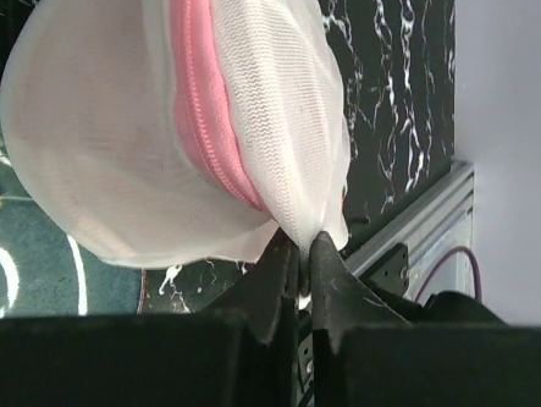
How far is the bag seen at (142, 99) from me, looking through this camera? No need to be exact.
15 centimeters.
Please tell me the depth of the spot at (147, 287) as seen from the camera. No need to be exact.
31 centimeters.
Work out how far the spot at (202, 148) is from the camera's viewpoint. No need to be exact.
12 centimeters.
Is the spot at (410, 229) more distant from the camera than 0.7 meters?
No.
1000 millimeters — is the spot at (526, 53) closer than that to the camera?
Yes.
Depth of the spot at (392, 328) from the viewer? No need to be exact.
3 centimeters.
